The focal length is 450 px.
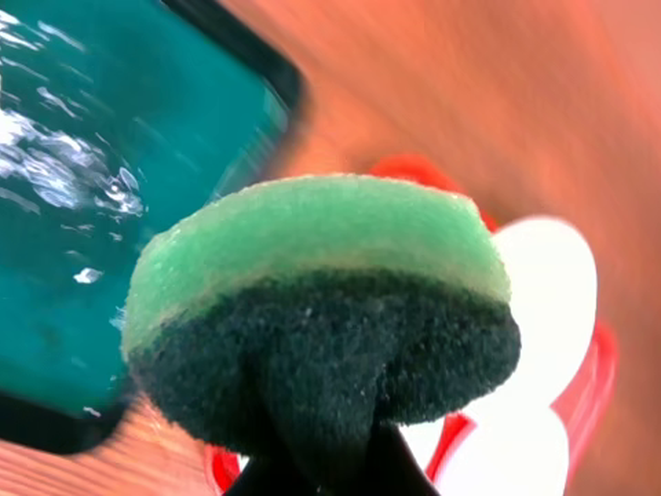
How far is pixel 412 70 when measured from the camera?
1.188 feet

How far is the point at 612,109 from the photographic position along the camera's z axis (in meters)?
0.472

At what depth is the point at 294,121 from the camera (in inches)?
12.81

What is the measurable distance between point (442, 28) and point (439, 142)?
0.094 meters

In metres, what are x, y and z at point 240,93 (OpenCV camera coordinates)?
(-0.061, -0.105, 0.303)

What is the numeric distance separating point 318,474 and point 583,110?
0.503 meters

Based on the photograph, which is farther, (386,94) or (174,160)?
(386,94)

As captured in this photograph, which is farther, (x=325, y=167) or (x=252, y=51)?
(x=325, y=167)

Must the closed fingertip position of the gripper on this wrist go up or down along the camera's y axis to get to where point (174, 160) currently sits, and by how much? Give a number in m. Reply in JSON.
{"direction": "up", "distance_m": 0.091}

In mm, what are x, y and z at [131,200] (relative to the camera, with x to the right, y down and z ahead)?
(-126, -30, 284)

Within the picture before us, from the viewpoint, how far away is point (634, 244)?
51.9 centimetres

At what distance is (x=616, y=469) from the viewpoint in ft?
1.852

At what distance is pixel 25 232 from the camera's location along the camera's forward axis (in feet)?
0.860

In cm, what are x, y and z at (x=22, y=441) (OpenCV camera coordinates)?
(-19.0, 11.9, 27.6)

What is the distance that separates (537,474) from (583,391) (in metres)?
0.107

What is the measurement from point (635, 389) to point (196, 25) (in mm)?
638

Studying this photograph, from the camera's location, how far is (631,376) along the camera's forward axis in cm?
55.3

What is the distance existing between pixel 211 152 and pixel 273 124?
0.160 ft

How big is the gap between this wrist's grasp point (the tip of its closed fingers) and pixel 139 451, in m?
0.271

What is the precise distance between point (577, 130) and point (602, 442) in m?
0.385

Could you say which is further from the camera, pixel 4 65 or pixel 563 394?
pixel 563 394

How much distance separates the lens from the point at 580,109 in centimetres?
45.2

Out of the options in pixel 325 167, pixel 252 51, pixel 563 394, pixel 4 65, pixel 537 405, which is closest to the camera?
pixel 4 65

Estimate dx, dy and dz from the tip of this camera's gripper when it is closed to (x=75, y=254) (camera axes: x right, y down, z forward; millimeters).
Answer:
(-157, -30, 179)

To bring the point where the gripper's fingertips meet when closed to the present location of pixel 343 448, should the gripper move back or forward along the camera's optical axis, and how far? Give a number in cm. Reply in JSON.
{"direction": "back", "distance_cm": 3.0}

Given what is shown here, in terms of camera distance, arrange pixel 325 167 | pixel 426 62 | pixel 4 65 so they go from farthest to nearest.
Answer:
pixel 426 62 → pixel 325 167 → pixel 4 65

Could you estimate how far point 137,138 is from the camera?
28.1 cm
